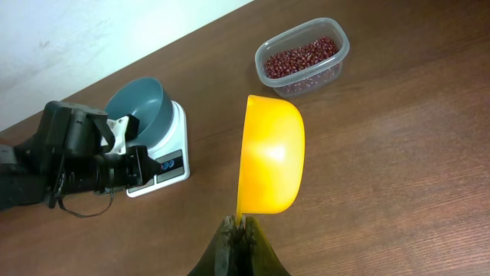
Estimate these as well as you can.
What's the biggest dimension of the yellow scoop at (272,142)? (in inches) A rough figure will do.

2 inches

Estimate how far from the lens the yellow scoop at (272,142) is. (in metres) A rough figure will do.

0.10 metres

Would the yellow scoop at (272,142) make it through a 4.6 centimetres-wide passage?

yes

